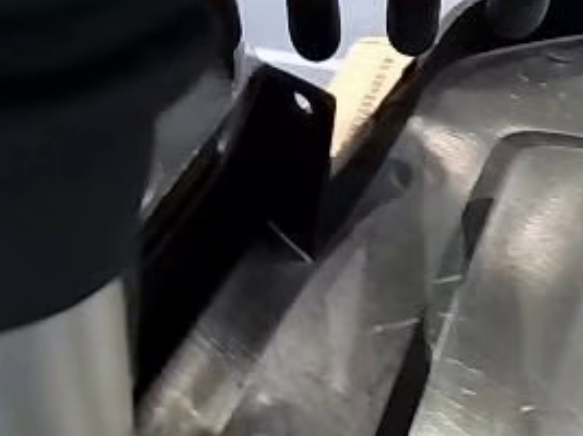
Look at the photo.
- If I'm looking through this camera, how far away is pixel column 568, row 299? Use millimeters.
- Relative to the camera, pixel column 568, row 299 sits at a depth of 140 mm.
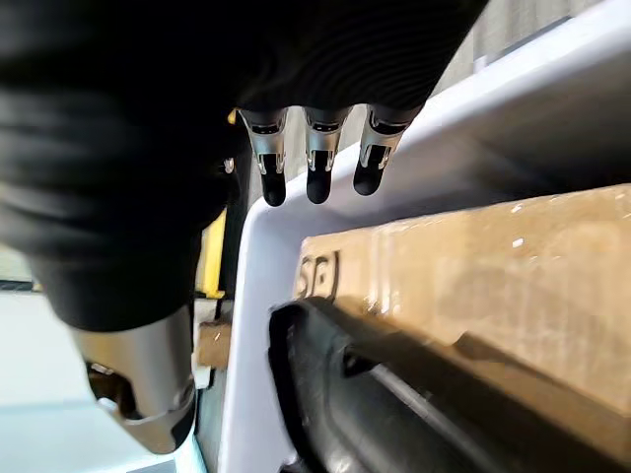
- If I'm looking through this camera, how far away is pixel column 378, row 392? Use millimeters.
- Relative to the camera, pixel column 378, row 392 sits at a depth of 146 mm.
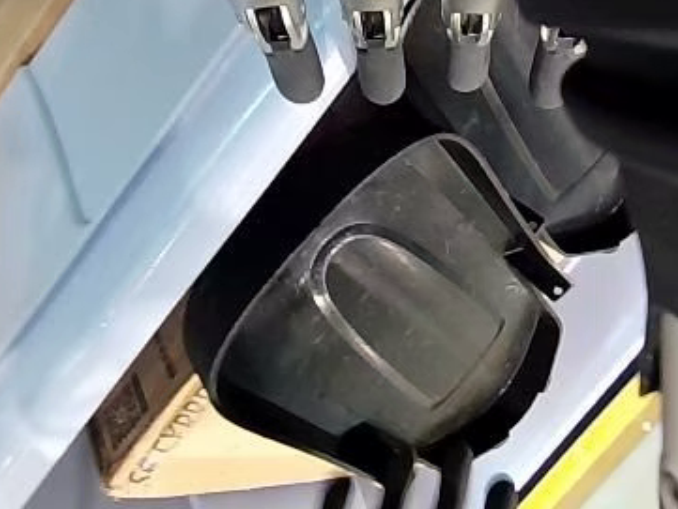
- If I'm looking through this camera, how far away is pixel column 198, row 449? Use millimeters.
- Relative to the camera, pixel column 198, row 449 sits at a depth of 287 mm.
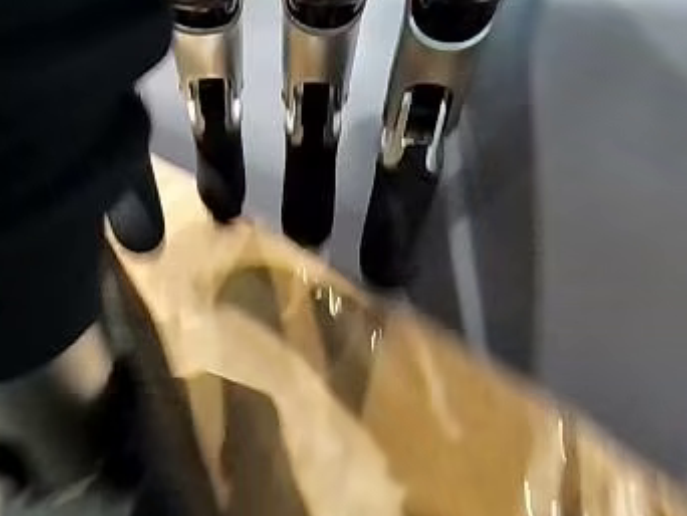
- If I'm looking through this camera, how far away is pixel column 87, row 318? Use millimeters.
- Relative to the camera, pixel column 87, row 318 sits at a depth of 84 mm.
